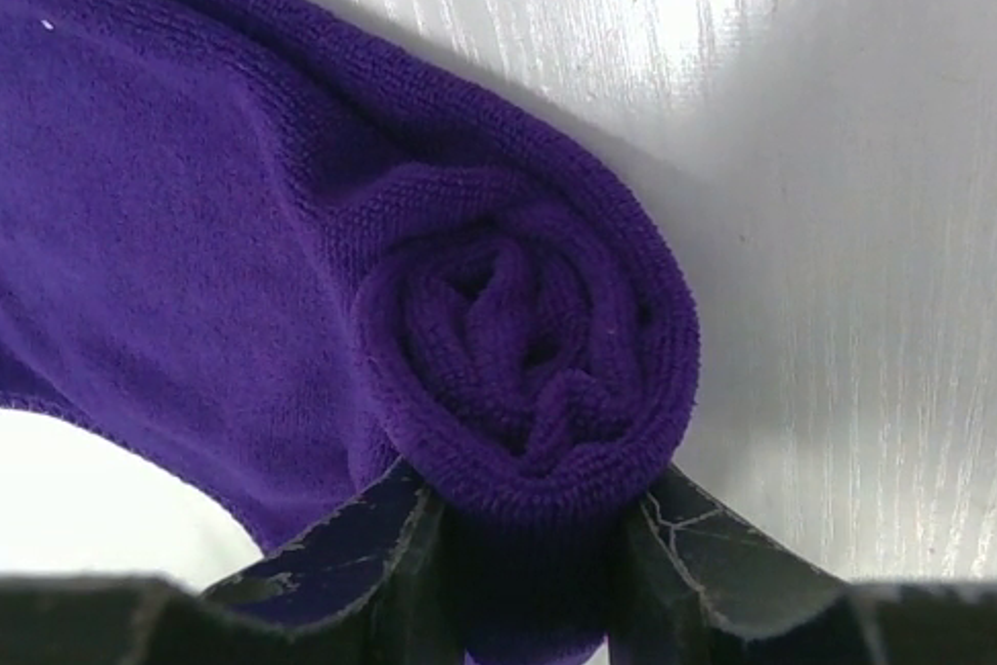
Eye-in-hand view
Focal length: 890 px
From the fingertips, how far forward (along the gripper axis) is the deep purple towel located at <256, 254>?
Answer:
roughly 3.3 centimetres
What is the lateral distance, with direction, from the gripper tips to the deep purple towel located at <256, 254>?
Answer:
5.3 centimetres left
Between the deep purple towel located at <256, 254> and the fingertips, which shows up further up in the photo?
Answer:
the deep purple towel located at <256, 254>
